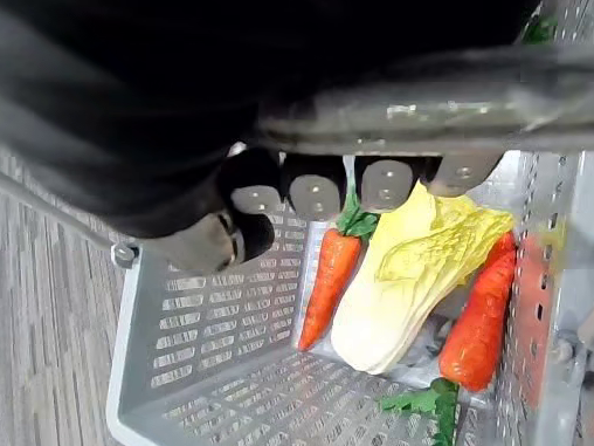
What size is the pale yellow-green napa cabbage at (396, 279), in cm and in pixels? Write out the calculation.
Physical span ~ 18.5 cm
Endpoints: (336, 350), (467, 198)
Span in the image = sqrt((467 - 336)**2 + (350 - 198)**2) = 201 px
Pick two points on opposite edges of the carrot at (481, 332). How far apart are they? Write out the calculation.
Physical span ~ 11.2 cm
Endpoints: (458, 383), (515, 260)
Span in the image = sqrt((515 - 458)**2 + (383 - 260)**2) = 136 px
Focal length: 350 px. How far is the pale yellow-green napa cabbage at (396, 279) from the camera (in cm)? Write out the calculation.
Distance = focal length * physical span / span in the image = 350 * 18.5 / 201 = 32.2 cm
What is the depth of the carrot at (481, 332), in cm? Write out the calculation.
Distance = focal length * physical span / span in the image = 350 * 11.2 / 136 = 28.8 cm
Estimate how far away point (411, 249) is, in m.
0.305
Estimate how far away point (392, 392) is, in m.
0.320
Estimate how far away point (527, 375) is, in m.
0.167
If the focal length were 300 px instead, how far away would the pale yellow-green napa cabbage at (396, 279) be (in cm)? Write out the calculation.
Distance = focal length * physical span / span in the image = 300 * 18.5 / 201 = 27.6 cm
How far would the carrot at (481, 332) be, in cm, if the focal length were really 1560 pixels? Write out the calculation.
Distance = focal length * physical span / span in the image = 1560 * 11.2 / 136 = 128.5 cm
